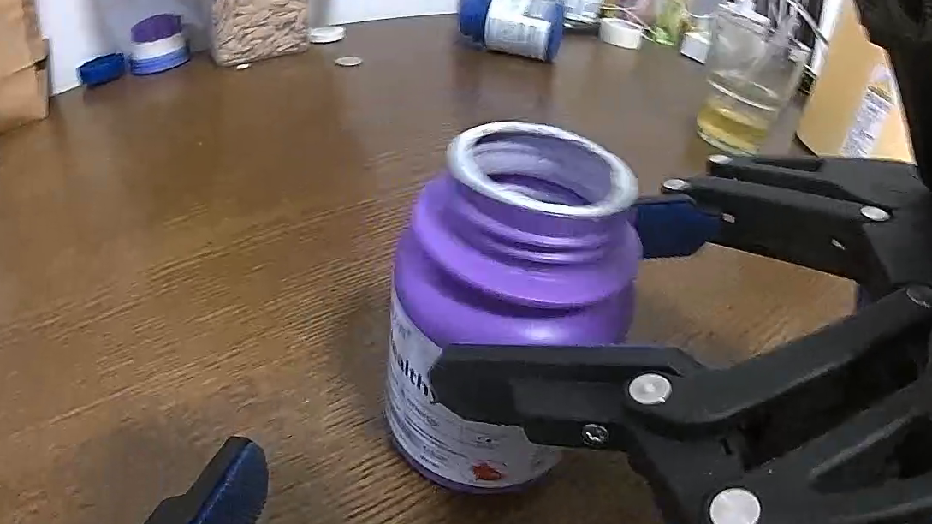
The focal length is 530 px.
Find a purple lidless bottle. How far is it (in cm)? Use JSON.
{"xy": [519, 246], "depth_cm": 10.5}
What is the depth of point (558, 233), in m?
0.103
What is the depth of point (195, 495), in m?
0.083
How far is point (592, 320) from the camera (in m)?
0.114
